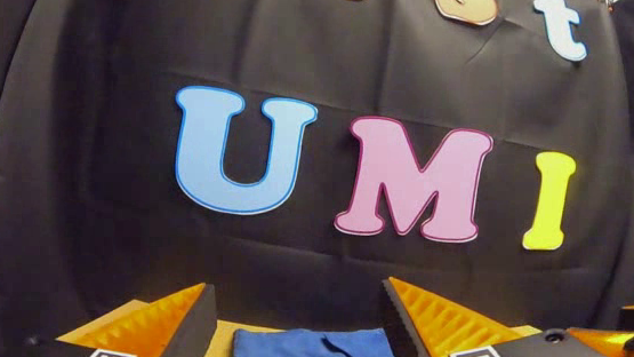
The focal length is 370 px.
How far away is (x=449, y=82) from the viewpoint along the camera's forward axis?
78.8 centimetres

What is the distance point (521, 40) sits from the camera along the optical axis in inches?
31.97

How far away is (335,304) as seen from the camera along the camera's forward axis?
0.812 m

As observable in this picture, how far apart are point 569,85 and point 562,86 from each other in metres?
0.033

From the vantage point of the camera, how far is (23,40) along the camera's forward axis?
1.976ft

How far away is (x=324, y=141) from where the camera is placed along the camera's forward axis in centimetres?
78.0

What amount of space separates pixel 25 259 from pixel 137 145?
43.2cm

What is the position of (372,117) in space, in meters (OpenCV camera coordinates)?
(0.124, -0.150, 0.784)

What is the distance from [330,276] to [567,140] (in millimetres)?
737

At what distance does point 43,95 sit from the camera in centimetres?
66.1

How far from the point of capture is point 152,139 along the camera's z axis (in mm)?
741

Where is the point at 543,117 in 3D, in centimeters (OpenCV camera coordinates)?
(59.9, -15.8, 81.8)

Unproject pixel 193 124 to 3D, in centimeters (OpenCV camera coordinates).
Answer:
(-26.6, -12.8, 74.5)

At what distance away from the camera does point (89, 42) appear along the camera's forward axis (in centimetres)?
70.9

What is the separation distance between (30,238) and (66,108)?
1.213ft

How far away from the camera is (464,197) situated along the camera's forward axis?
2.639 feet

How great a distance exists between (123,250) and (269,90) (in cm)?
53.6

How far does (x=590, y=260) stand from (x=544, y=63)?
65.1 cm
